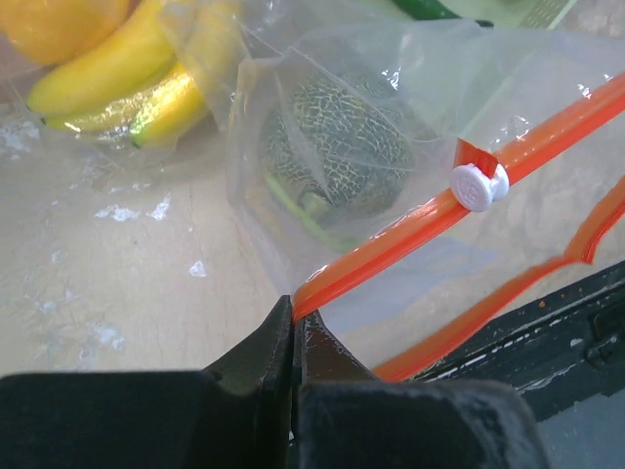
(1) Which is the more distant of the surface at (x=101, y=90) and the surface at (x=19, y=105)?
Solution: surface at (x=19, y=105)
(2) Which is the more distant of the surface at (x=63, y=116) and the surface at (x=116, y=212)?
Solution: surface at (x=116, y=212)
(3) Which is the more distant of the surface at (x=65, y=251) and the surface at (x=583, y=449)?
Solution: surface at (x=583, y=449)
